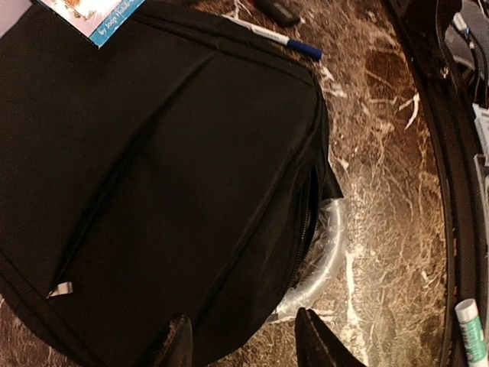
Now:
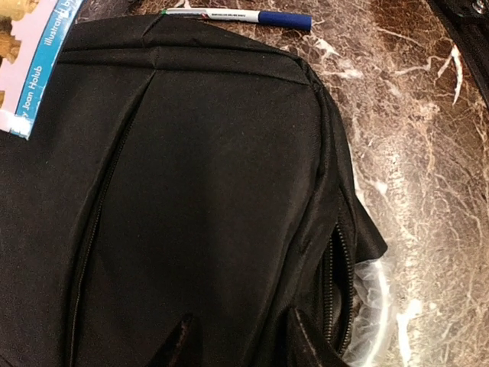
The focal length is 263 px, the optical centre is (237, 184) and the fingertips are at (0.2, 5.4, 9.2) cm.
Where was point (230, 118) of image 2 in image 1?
[262, 90]
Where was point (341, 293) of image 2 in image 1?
[311, 213]
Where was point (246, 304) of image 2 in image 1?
[252, 195]
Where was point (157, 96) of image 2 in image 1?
[216, 66]
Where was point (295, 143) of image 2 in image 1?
[301, 109]
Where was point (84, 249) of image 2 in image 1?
[136, 145]
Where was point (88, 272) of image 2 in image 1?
[131, 164]
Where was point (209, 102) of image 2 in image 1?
[251, 79]
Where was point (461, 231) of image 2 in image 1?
[397, 206]
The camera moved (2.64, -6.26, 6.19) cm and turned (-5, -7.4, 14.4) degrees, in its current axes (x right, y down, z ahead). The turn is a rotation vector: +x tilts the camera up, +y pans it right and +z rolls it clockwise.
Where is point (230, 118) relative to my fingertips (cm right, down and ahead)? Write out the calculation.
Same point in image 1: (262, 90)
Lens distortion: too large to triangulate
Depth by eye ≈ 12.0 cm
Right of the camera = (x - centre x) × depth / focal length = (230 - 237) × 12.0 / 263 = -0.3 cm
Down from the camera = (y - centre y) × depth / focal length = (118 - 184) × 12.0 / 263 = -3.0 cm
Offset = (right, down, depth) - fingertips = (-0.3, -3.0, 12.0) - (0.2, 5.4, 9.2) = (-0.5, -8.4, 2.8) cm
Is that point where the fingertips would close? no
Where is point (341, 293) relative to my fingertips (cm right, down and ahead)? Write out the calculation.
Same point in image 1: (311, 213)
Lens distortion: too large to triangulate
Depth by eye ≈ 10.8 cm
Right of the camera ≈ 4.8 cm
Down from the camera ≈ 5.1 cm
Offset = (right, down, depth) - fingertips = (4.8, 5.1, 10.8) - (0.2, 5.4, 9.2) = (4.6, -0.3, 1.6) cm
Is that point where the fingertips would close? no
